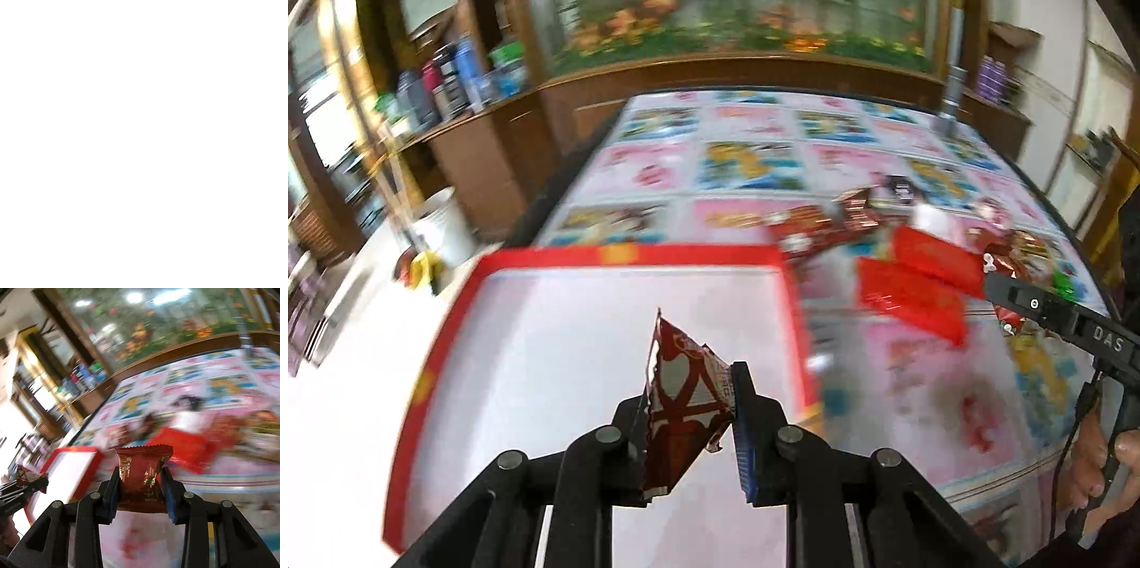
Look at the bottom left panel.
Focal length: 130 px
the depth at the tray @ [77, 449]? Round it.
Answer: 32 centimeters
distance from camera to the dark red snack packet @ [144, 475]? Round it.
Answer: 10 centimeters
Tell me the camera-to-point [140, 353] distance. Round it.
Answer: 123 centimeters
